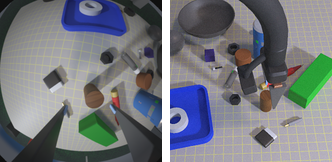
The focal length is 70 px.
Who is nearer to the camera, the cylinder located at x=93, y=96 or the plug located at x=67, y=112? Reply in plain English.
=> Between the cylinder located at x=93, y=96 and the plug located at x=67, y=112, the one closer to the camera is the cylinder.
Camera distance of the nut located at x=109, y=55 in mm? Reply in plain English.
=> As far as I can tell, the nut located at x=109, y=55 is 133 mm from the camera.
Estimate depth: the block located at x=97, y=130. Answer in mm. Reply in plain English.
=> The scene depth at the block located at x=97, y=130 is 124 mm.
